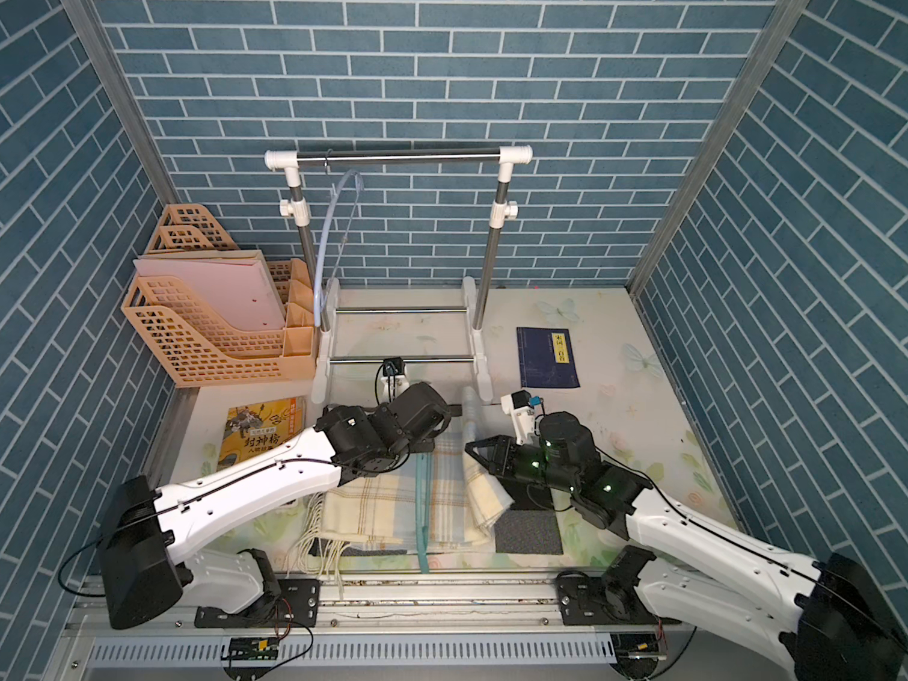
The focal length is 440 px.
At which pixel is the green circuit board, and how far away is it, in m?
(240, 648), 0.732 m
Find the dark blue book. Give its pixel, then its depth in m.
(547, 357), 1.086 m
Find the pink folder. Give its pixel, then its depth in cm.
(240, 295), 92.0 cm
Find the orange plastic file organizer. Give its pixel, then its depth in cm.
(192, 346), 91.7 cm
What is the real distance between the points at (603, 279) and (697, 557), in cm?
87.7
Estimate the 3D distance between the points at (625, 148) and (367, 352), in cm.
74.3
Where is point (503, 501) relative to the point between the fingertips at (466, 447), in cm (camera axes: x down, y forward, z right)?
8.1, -4.0, 5.7
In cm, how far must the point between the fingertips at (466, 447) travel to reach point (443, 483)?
12.1
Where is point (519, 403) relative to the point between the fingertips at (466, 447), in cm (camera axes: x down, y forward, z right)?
-8.5, -4.2, 8.4
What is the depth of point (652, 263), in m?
1.191
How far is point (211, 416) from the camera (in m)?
0.987
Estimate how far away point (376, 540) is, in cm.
80.3
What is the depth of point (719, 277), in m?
0.937
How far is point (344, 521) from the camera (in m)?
0.814
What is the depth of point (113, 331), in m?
0.849
